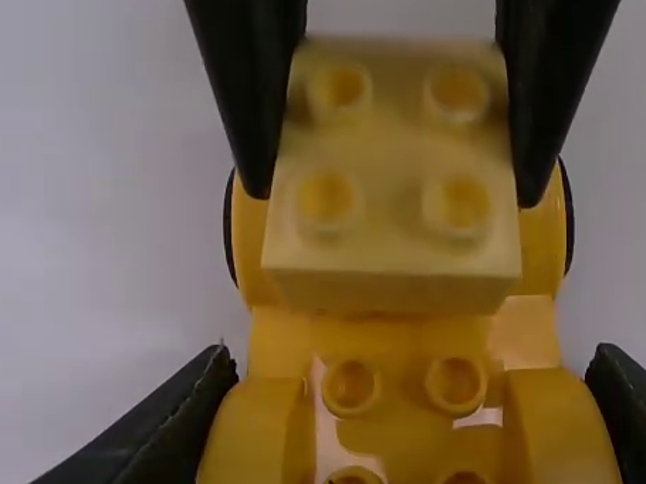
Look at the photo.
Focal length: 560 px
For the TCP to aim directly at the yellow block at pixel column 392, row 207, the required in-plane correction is 0.0 in left and 1.5 in up.
